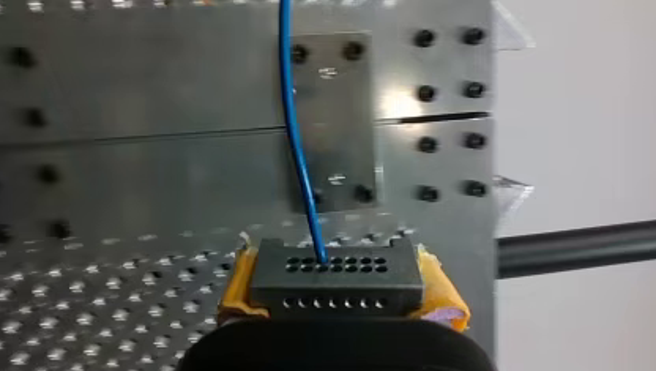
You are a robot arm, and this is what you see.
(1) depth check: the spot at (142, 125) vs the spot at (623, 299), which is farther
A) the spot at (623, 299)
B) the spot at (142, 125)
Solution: A)
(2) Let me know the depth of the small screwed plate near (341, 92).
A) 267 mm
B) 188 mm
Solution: A)
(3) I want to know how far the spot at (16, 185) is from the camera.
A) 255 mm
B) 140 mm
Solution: A)
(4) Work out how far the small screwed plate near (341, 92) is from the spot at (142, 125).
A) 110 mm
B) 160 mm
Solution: A)
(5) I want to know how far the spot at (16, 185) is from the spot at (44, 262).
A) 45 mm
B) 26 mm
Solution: A)
